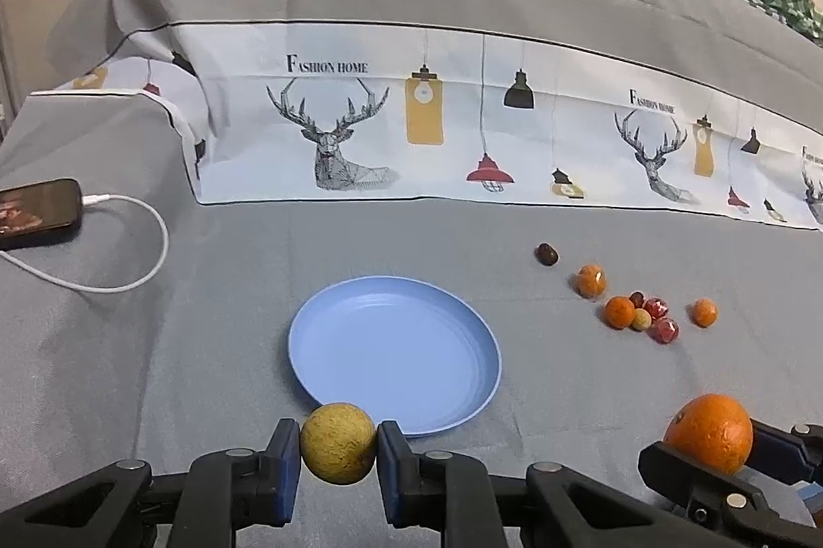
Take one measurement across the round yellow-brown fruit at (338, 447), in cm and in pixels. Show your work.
Actual size: about 2.3 cm
Edges: (338, 402), (338, 485)
Apparent size = 485 - 402 = 83 px
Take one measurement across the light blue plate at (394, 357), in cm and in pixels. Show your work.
Actual size: about 20.0 cm
Edges: (296, 314), (497, 389)
Apparent size = sqrt((497 - 296)^2 + (389 - 314)^2) = 215 px
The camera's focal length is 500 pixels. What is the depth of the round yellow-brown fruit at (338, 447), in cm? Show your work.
Distance from the camera = focal length * actual size / apparent size = 500 * 2.3 / 83 = 13.9 cm
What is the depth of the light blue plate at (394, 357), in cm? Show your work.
Distance from the camera = focal length * actual size / apparent size = 500 * 20.0 / 215 = 46.5 cm
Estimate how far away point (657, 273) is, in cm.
60.1
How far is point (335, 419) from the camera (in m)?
0.134
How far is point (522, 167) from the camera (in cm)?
75.3
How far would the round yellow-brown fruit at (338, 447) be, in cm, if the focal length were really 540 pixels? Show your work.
Distance from the camera = focal length * actual size / apparent size = 540 * 2.3 / 83 = 15.0 cm
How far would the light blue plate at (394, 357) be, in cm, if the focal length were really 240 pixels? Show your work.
Distance from the camera = focal length * actual size / apparent size = 240 * 20.0 / 215 = 22.3 cm
